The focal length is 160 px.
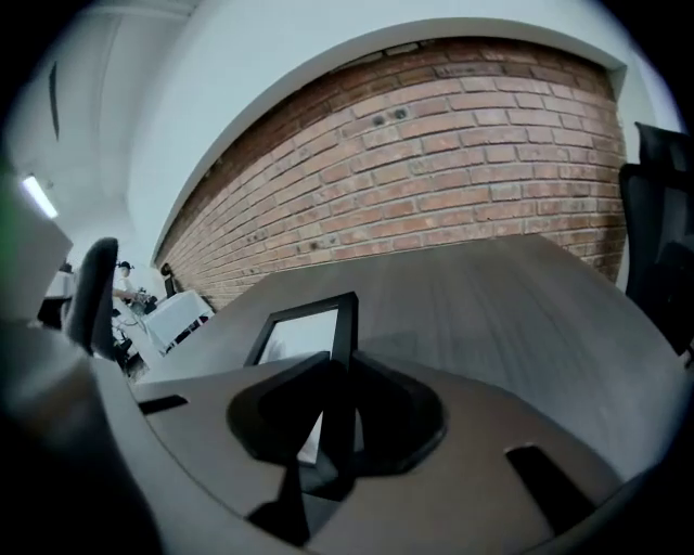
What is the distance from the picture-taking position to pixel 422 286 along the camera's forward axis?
35.0cm

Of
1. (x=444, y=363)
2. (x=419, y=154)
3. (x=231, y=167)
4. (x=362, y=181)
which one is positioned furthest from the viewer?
(x=231, y=167)

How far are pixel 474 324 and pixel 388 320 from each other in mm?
145

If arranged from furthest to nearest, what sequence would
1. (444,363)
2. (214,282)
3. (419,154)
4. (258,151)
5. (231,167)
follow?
(214,282) > (231,167) > (258,151) > (419,154) > (444,363)

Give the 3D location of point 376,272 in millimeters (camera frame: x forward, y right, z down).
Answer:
(487, 98, -2)

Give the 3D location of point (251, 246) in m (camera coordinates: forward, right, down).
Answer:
(0.847, -0.528, -0.152)

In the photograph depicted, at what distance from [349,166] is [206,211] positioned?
3.335 feet

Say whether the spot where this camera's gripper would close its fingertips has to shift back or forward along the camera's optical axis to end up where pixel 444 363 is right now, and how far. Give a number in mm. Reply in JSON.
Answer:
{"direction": "forward", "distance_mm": 70}

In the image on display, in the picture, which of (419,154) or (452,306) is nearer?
(452,306)

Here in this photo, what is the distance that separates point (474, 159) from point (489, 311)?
0.453 meters

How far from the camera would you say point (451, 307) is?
262mm

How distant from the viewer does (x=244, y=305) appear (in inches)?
22.32

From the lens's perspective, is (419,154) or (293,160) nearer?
(419,154)

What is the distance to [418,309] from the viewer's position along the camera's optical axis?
290 mm

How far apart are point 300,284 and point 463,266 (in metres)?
0.514

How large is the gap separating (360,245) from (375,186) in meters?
0.220

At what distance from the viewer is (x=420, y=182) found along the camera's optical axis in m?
0.449

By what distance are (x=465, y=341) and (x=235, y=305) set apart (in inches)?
29.07

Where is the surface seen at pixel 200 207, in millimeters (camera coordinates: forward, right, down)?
(879, -1011, -462)

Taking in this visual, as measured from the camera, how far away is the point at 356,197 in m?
0.545

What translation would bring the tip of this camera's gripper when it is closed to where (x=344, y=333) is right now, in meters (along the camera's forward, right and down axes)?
(0.023, 0.007, -0.004)

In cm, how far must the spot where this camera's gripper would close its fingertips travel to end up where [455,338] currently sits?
20.0

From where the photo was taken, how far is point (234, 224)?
2.686 ft

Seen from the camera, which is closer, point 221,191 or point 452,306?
point 452,306

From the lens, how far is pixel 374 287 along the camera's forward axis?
41.1 cm

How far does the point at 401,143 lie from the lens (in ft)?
1.352

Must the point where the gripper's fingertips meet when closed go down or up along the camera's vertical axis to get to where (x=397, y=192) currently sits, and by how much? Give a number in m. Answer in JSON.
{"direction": "up", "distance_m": 0.317}
